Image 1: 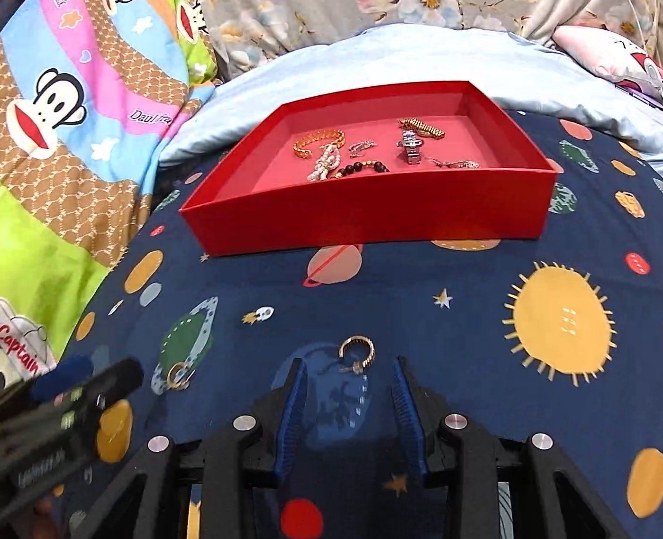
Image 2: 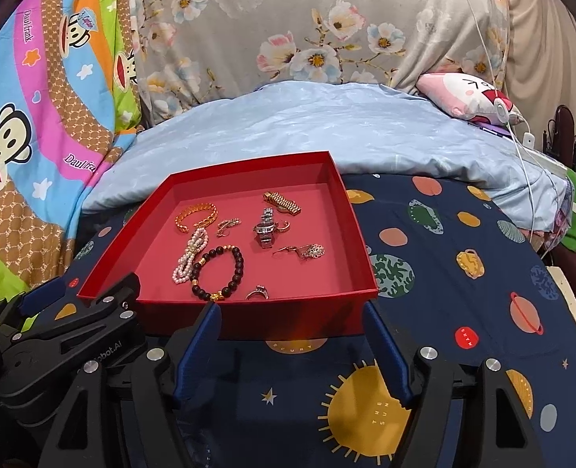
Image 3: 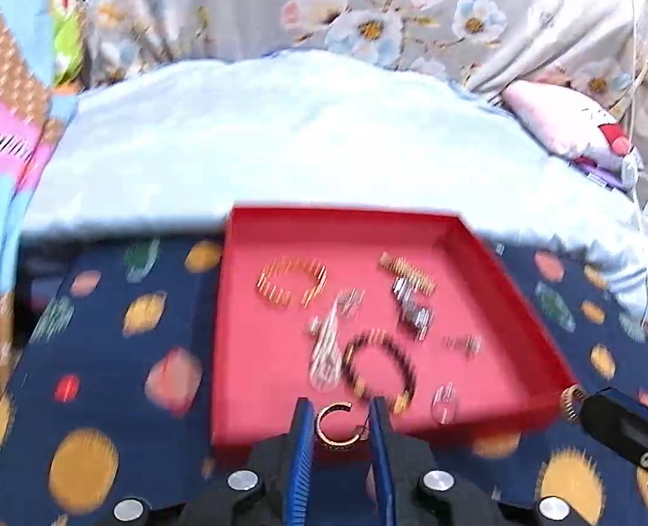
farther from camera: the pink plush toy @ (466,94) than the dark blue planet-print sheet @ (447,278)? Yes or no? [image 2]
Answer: yes
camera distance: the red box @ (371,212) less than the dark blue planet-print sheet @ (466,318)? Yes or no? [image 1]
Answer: no
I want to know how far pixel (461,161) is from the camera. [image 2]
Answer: roughly 12in
